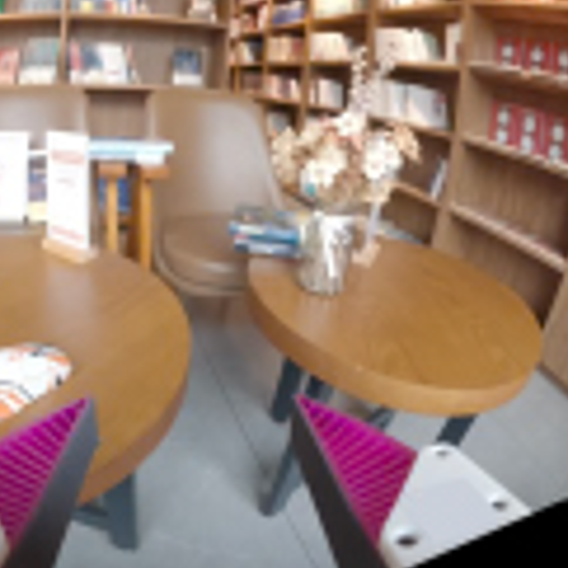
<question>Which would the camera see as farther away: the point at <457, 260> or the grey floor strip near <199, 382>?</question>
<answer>grey floor strip near <199, 382></answer>
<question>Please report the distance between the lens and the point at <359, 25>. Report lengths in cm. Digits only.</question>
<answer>254.3</answer>
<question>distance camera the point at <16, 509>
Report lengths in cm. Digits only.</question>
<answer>7.4</answer>
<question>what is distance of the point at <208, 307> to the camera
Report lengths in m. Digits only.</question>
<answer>1.571</answer>
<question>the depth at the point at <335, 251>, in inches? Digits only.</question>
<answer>24.5</answer>
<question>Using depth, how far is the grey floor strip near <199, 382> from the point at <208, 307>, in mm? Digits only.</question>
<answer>453</answer>
